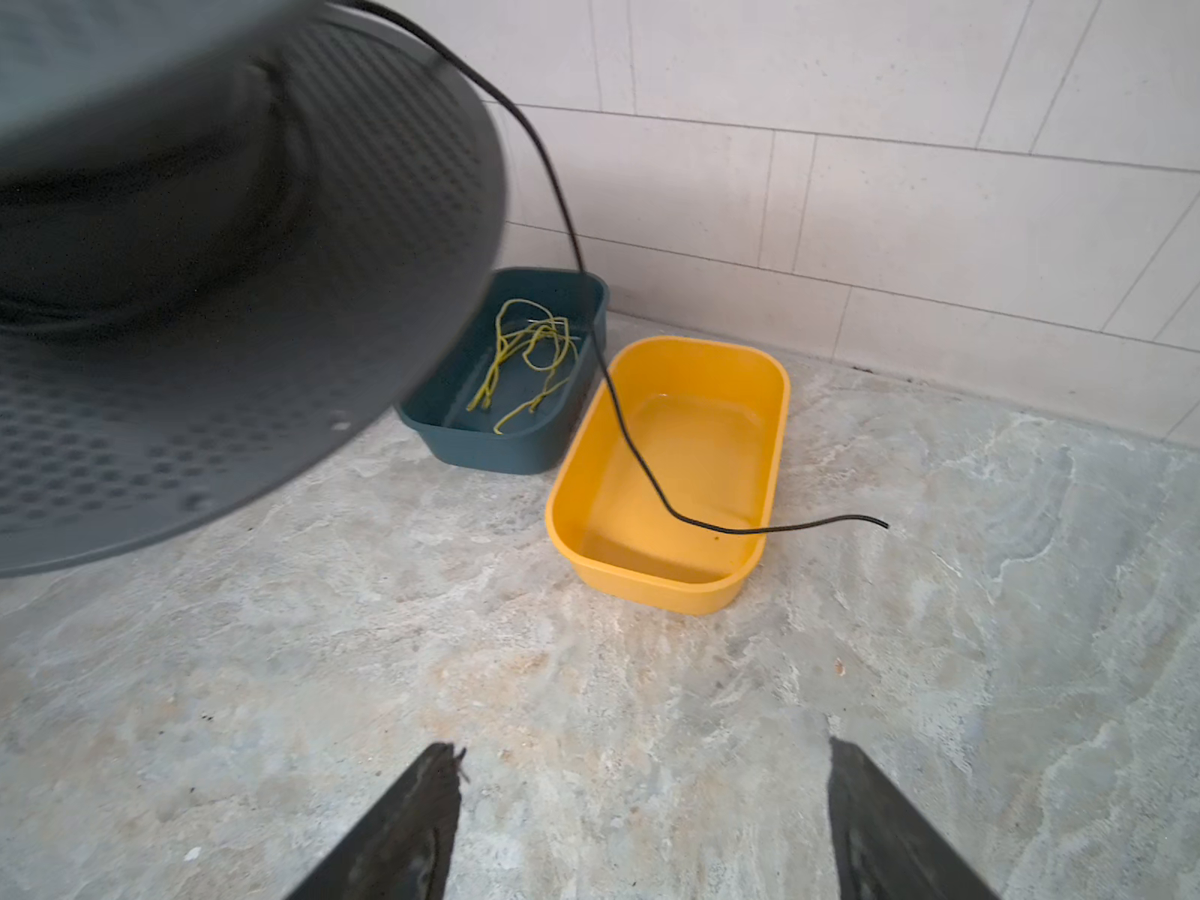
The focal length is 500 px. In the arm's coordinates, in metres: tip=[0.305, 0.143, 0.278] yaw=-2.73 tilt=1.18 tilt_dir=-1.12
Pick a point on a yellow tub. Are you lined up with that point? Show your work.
Yellow tub: pixel (646, 580)
Going straight down, the gripper lands at: (669, 896)
Offset right in the picture ≈ -0.007 m
Offset up in the picture ≈ 0.154 m
Picture right, in the arm's axes = (cos(yaw), sin(yaw)) = (cos(-2.73), sin(-2.73)) = (-0.916, -0.400)
Picture up, in the arm's axes = (-sin(yaw), cos(yaw)) = (0.400, -0.916)
Move = offset right · picture right + offset up · picture up = -0.007 · (-0.916, -0.400) + 0.154 · (0.400, -0.916) = (0.068, -0.138) m
Target = tip + move = (0.305, 0.143) + (0.068, -0.138) = (0.373, 0.005) m
Distance to move = √(0.068² + (-0.138)²) = 0.154 m
Lined up (within 0.02 m)? 0.154 ≥ 0.02, so no
